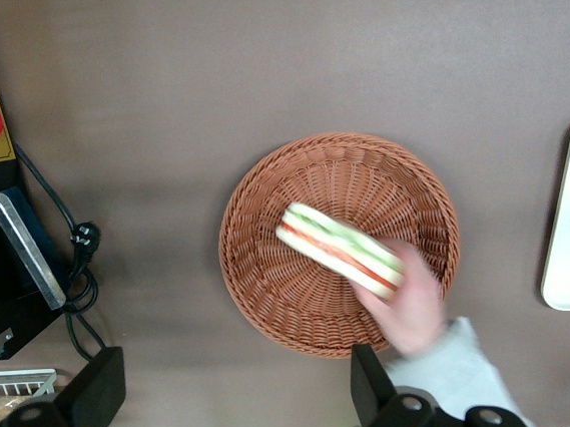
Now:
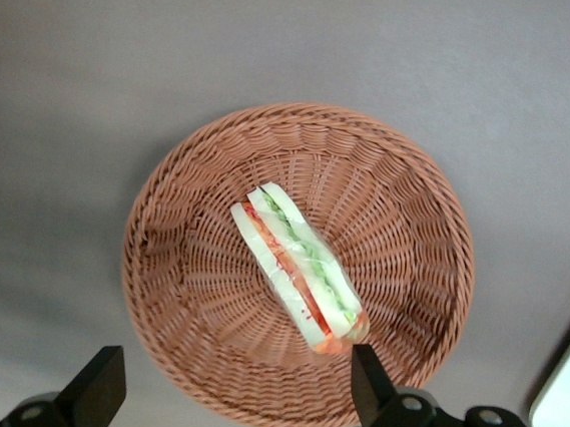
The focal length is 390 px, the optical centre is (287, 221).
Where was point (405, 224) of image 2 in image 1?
[398, 189]
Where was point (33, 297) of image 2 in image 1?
[169, 319]
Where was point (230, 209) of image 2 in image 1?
[279, 219]
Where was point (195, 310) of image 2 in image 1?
[278, 293]
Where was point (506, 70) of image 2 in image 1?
[430, 64]
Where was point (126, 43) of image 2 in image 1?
[179, 137]
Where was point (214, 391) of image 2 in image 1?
[308, 341]
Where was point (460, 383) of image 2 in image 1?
[481, 287]
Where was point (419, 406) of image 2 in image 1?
on the gripper
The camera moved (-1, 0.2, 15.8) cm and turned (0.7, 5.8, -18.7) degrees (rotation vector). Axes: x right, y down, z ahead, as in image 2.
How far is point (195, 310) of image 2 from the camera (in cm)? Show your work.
Match in image 1: (278, 293)
Lens distortion: small
Without the rotation = (278, 293) rotated by (-0.7, -5.8, 18.7) degrees = (215, 285)
Parallax in y = 285 - 310 = -25 px
Pixels from centre = 285 - 221 = 64 px
Depth = (focal length * move down - pixels from centre * move ahead) / parallax = (390 * 0.2 - 64 * 15.8) / (-25) = (78 - 1011.2) / (-25) = -933.2 / (-25) = 37.3 cm
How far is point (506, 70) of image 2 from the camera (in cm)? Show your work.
Match in image 1: (430, 64)
Lens distortion: small
Without the rotation = (430, 64) rotated by (-0.7, -5.8, 18.7) degrees = (427, 121)
Parallax in x = 427 - 506 = -79 px
Pixels from centre = 427 - 287 = 140 px
Depth = (focal length * move right - pixels from centre * move ahead) / parallax = (390 * (-1) - 140 * 15.8) / (-79) = (-390 - 2212) / (-79) = -2602 / (-79) = 32.9 cm
